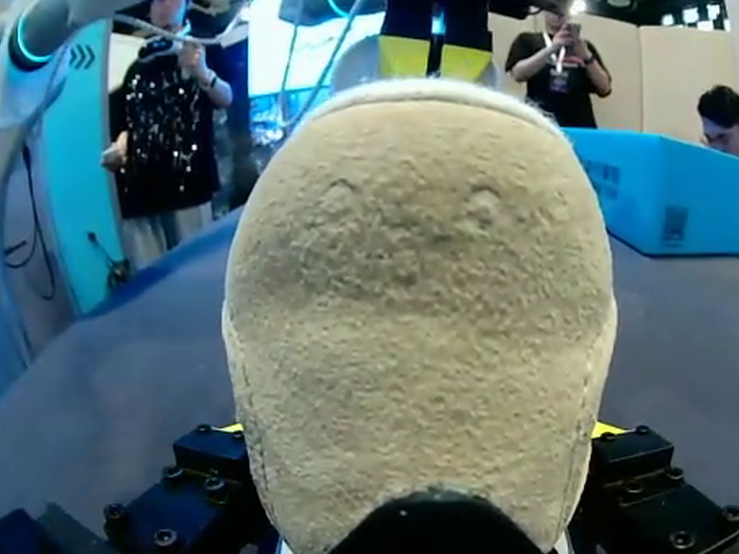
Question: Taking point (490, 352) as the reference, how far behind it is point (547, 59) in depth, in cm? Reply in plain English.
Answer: I'd say 127 cm.

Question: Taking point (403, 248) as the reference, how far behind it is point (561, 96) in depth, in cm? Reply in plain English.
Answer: I'd say 133 cm.

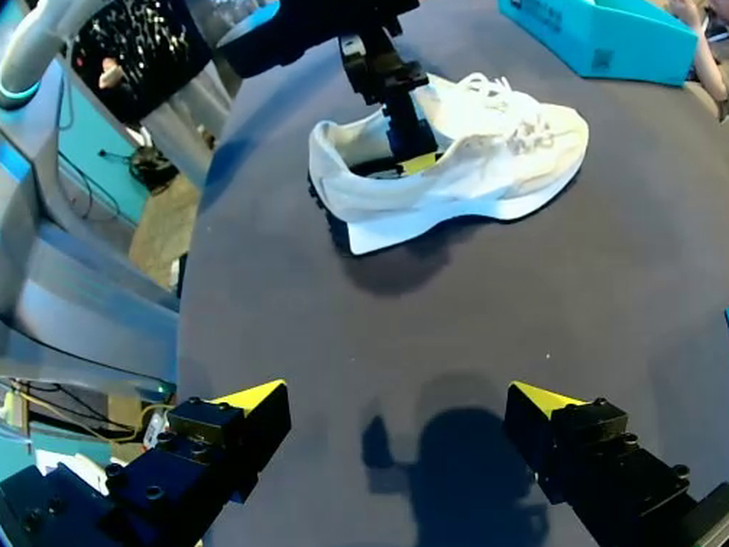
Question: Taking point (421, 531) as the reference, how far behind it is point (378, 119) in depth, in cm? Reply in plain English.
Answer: I'd say 7 cm.

